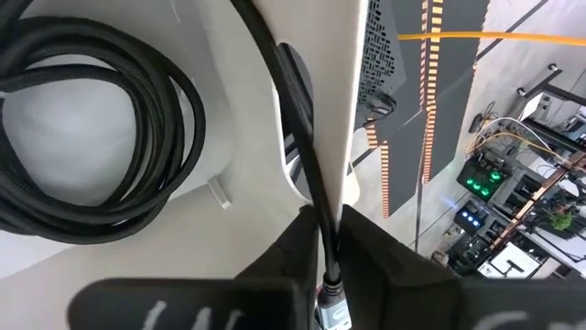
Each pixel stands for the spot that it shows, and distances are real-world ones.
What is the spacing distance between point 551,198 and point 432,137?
238.4 cm

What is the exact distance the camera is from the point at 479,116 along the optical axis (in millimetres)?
2936

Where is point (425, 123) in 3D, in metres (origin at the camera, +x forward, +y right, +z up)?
(2.299, 1.011, 0.330)

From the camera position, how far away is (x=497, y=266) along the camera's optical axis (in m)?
4.621

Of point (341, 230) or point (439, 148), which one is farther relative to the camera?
point (439, 148)

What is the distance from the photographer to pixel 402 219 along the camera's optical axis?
11.552 ft

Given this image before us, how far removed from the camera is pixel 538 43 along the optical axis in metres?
2.656

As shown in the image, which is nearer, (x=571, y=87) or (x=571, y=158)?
(x=571, y=158)

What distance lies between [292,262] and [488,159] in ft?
14.479

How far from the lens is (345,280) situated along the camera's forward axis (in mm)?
87

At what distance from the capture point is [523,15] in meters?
2.161

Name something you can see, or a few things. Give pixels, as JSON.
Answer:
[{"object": "silver plug", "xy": [331, 307]}, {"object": "black round coil", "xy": [87, 137]}]

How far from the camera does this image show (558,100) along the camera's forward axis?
3337 mm

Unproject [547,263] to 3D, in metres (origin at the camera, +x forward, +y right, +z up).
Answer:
(4.213, 3.614, -1.401)

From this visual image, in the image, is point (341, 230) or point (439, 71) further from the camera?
point (439, 71)

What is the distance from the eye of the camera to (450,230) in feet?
16.992

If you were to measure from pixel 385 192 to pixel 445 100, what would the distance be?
3.094 feet

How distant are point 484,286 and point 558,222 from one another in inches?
192.00
